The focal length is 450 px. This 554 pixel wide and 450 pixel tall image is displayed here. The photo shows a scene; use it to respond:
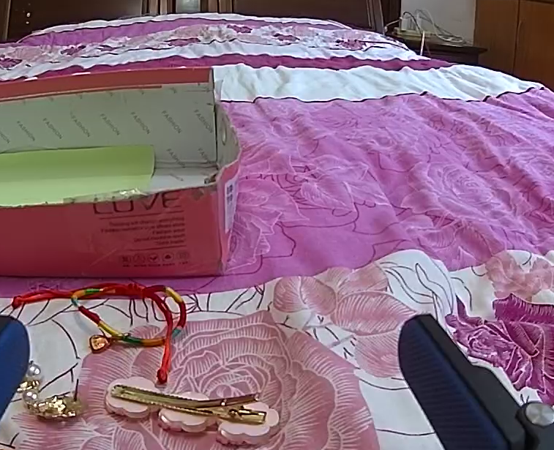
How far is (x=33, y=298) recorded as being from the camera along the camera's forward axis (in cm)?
20.5

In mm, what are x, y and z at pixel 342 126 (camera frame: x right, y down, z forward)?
(74, -107, 488)

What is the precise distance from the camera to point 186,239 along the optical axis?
22.6 cm

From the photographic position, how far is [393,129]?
1.578ft

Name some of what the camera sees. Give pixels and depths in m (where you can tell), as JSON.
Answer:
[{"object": "red braided cord", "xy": [130, 304]}, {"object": "pearl earring", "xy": [53, 399], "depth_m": 0.151}, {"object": "pink box", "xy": [35, 238], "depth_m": 0.209}]

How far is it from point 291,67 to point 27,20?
143.0 centimetres

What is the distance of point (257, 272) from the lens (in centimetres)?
24.2

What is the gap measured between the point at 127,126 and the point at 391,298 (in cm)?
25.3

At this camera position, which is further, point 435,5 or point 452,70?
point 435,5

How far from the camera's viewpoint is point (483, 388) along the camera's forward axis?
7.8 cm

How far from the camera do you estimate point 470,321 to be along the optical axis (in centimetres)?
22.5

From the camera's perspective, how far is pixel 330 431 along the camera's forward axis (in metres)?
0.146

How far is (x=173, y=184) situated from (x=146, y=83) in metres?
0.083

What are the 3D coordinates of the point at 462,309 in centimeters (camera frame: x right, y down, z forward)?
(10.5, 4.8, 23.5)

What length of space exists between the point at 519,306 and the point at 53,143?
0.372 meters

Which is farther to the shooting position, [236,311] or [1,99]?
[1,99]

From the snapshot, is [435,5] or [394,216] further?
[435,5]

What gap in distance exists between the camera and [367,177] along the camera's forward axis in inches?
14.54
